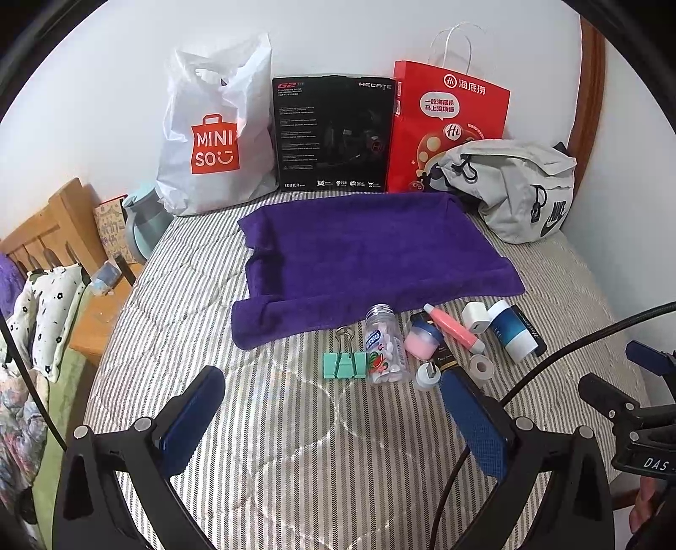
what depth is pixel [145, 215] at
42.8 cm
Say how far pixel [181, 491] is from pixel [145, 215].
51.1 cm
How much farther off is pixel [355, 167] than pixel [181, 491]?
29.3 cm
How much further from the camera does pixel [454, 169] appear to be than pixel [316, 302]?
10.5 cm
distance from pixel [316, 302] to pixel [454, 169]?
32.9 cm
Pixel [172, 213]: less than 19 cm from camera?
No
